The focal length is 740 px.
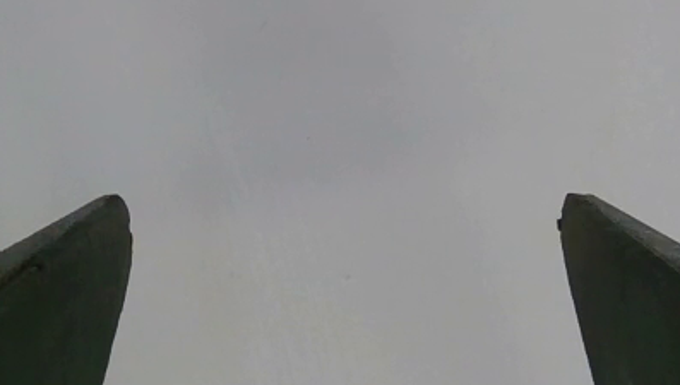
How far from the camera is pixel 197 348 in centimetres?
31.8

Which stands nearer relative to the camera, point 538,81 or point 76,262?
point 76,262

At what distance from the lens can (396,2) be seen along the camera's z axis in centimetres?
29.9

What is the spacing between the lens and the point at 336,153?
0.304 m

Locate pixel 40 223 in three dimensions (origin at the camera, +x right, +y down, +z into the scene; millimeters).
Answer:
(-137, 14, 342)

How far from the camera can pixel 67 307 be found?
0.118 meters

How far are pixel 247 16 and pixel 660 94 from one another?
17.1 cm

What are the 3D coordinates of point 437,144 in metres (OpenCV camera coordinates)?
(0.039, -0.019, 0.293)

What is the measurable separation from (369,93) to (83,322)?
194 mm

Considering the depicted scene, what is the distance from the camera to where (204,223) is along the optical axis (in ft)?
1.048

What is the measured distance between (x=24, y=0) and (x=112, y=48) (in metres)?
0.056

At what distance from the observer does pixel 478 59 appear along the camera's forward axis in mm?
289

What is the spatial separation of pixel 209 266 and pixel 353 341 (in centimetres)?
6.9

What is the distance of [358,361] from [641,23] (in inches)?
6.71

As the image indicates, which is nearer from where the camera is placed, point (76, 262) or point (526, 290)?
point (76, 262)

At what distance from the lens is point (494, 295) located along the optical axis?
0.285 m

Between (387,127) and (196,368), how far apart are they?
12.9cm

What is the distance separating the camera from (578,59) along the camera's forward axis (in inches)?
10.95

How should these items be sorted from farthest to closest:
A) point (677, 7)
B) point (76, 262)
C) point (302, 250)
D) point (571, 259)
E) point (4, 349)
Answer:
point (302, 250) > point (677, 7) > point (571, 259) > point (76, 262) > point (4, 349)

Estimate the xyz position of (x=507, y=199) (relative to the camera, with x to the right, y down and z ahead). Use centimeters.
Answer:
(6.5, 0.2, 28.4)

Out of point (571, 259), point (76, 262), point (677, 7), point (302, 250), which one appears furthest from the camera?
point (302, 250)

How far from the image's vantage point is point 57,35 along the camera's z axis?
0.344 meters

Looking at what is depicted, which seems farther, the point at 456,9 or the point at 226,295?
the point at 226,295
